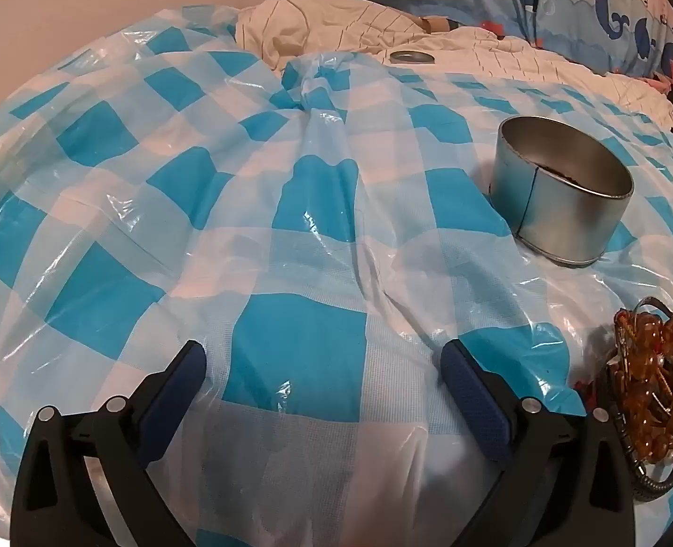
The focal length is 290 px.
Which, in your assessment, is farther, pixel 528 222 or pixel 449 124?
pixel 449 124

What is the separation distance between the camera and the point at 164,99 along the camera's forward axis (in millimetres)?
205

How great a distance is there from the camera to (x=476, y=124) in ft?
0.759

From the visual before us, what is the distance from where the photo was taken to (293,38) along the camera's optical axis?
530 millimetres

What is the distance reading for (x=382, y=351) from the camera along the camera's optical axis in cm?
10.2

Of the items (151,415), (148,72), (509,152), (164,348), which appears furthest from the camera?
(148,72)

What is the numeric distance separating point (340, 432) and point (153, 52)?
0.432 meters

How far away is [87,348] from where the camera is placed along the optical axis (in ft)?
0.320

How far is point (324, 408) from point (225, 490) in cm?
4.6

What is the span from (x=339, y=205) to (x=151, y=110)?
0.662 ft

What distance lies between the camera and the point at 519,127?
0.156 m

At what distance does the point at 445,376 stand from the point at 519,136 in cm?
17.3

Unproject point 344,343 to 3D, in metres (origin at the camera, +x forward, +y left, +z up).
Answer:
(0.106, -0.003, -0.026)

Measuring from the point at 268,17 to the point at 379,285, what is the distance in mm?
739

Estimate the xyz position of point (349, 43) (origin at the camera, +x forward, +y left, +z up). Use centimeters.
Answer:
(58.7, -4.4, 60.3)

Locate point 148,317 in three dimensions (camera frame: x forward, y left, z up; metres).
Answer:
(0.119, 0.091, -0.022)

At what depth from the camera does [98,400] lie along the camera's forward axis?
84 millimetres

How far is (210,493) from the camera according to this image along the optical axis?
0.070 meters

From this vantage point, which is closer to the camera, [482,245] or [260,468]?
[260,468]

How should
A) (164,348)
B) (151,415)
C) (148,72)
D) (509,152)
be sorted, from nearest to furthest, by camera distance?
(151,415), (164,348), (509,152), (148,72)

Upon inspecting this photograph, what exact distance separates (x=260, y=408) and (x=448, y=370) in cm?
6.7

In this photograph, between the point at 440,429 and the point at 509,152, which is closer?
the point at 440,429

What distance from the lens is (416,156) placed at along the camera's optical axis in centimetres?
18.5
